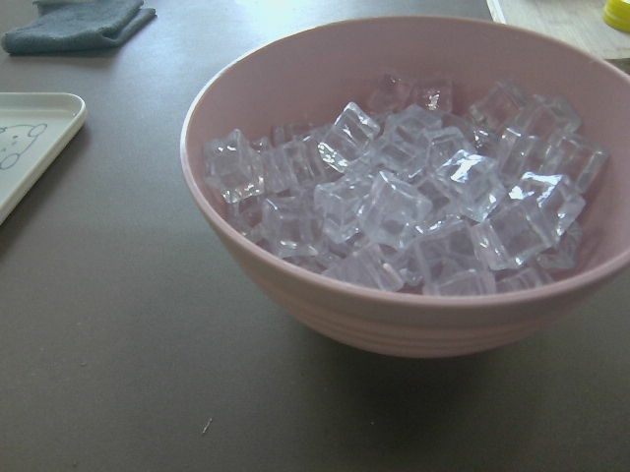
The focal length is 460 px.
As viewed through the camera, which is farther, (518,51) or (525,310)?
(518,51)

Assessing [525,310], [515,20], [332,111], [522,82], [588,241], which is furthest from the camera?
[515,20]

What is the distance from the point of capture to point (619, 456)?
189 mm

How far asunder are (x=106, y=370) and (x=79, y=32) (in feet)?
1.297

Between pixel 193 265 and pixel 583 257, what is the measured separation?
20.3 cm

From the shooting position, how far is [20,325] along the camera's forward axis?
0.821 ft

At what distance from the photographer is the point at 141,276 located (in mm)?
270

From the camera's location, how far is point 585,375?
21.4cm

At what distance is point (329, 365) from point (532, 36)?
0.648ft

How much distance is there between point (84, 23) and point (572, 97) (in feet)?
1.647

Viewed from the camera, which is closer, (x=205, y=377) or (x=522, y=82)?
(x=205, y=377)

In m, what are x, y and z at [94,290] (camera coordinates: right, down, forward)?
(-0.127, 0.030, 0.265)

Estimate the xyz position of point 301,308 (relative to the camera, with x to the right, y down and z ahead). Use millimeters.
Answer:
(-5, 25, 164)

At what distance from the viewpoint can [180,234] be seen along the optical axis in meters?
0.291

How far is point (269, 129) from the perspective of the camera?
254mm

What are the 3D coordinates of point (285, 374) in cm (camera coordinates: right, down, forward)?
(-1.4, 6.6, 22.2)

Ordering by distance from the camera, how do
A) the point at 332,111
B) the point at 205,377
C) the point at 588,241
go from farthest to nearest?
the point at 332,111 > the point at 205,377 > the point at 588,241

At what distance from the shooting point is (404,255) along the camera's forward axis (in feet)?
0.614

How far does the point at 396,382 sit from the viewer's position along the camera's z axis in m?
0.217

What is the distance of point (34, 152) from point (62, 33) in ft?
0.654

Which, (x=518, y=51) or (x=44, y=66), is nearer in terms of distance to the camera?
(x=518, y=51)

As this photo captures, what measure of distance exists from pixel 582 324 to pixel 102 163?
1.093ft

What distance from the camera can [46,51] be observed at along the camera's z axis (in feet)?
1.582
